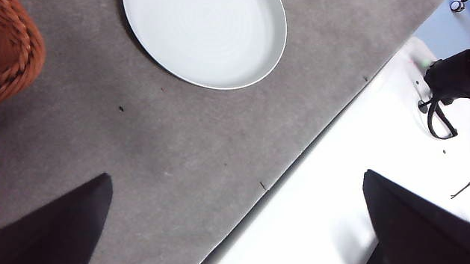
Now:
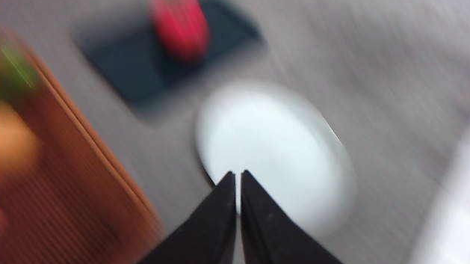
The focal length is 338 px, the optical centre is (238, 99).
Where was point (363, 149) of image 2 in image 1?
[314, 46]
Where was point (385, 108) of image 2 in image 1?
[345, 6]
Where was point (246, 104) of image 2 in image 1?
out of view
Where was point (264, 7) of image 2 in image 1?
out of view
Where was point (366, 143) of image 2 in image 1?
[318, 39]
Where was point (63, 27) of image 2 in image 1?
out of view
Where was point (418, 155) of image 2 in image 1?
[363, 61]
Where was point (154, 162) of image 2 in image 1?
[70, 14]
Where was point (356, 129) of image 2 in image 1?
[312, 23]
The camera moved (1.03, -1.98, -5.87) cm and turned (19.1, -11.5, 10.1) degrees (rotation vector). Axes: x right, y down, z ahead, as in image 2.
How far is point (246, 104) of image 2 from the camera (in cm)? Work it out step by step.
In image 1: out of view, so can't triangulate
Depth by eye ≈ 47.9 cm
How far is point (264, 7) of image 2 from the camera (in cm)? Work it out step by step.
In image 1: out of view, so can't triangulate
Depth by eye ≈ 63.3 cm
